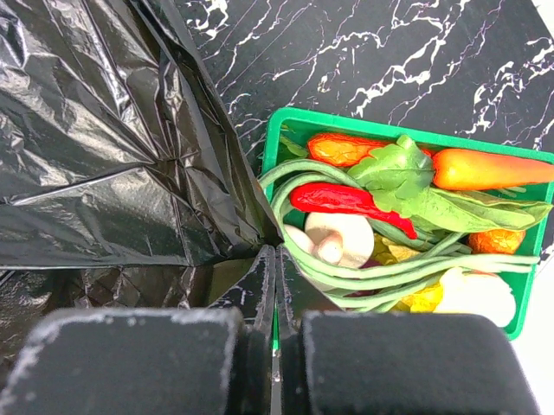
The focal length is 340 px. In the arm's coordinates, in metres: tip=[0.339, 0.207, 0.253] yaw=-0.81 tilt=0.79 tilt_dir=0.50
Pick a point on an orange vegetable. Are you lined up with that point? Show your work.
Orange vegetable: pixel (499, 241)
Going straight down, the gripper lands at: (225, 205)
Error right in the picture ≈ 0.317 m
Error up in the picture ≈ -0.049 m
Picture right, in the arm's axes = (cos(yaw), sin(yaw)) = (cos(-0.81), sin(-0.81)) = (0.689, -0.724)
Picture up, in the arm's axes = (-sin(yaw), cos(yaw)) = (0.724, 0.689)
Move = error right * picture right + error up * picture up = 0.317 * (0.689, -0.724) + (-0.049) * (0.724, 0.689) = (0.183, -0.263) m
Goal = tip + move = (0.339, 0.207) + (0.183, -0.263) = (0.522, -0.056) m
Length of the move = sqrt(0.183^2 + (-0.263)^2) = 0.320 m
Lined up (within 0.02 m)? 0.320 >= 0.02, so no
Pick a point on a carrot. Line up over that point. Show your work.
Carrot: pixel (460, 169)
Going straight down, the gripper lands at: (225, 205)
Error right in the picture ≈ 0.242 m
Error up in the picture ≈ 0.039 m
Picture right, in the arm's axes = (cos(yaw), sin(yaw)) = (cos(-0.81), sin(-0.81)) = (0.689, -0.724)
Picture up, in the arm's axes = (-sin(yaw), cos(yaw)) = (0.724, 0.689)
Move = error right * picture right + error up * picture up = 0.242 * (0.689, -0.724) + 0.039 * (0.724, 0.689) = (0.195, -0.148) m
Goal = tip + move = (0.339, 0.207) + (0.195, -0.148) = (0.534, 0.059) m
Length of the move = sqrt(0.195^2 + (-0.148)^2) = 0.245 m
Lined up to begin with (within 0.02 m)? 0.245 >= 0.02, so no
